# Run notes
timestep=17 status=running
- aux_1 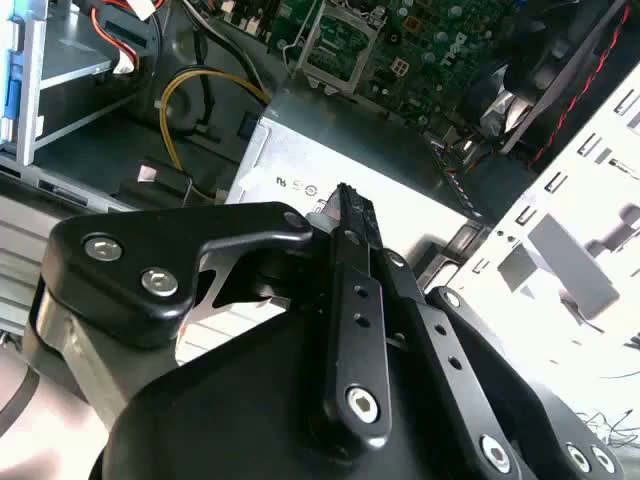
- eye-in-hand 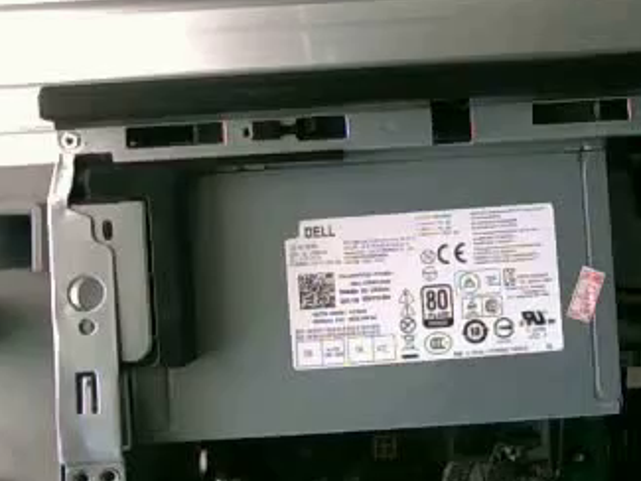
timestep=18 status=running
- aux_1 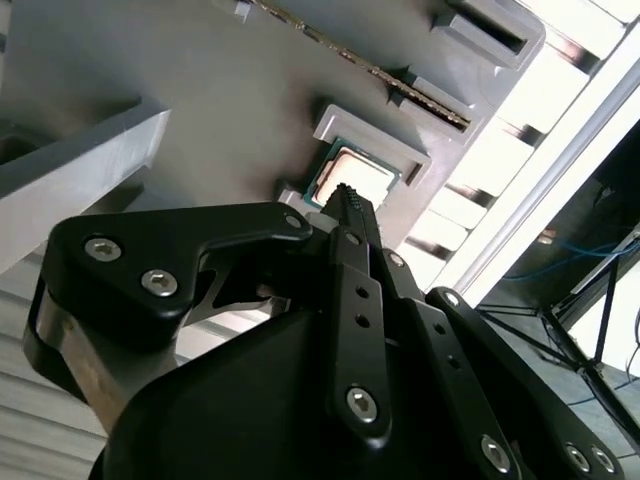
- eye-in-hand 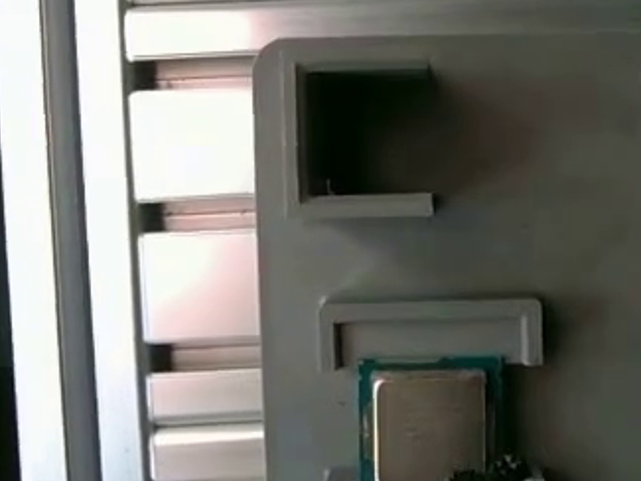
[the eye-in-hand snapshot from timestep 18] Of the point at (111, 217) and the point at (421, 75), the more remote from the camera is the point at (111, 217).
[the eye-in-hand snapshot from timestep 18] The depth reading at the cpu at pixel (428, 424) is 20 centimeters.
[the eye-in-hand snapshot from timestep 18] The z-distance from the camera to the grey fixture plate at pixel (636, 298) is 21 centimeters.
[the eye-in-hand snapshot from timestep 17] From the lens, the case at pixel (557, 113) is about 21 centimeters away.
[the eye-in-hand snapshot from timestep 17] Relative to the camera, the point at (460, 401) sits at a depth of 22 centimeters.
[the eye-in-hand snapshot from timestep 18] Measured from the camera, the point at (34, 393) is 24 centimeters away.
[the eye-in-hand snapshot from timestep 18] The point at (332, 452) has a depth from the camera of 22 centimeters.
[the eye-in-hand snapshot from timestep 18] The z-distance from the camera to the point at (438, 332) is 21 centimeters.
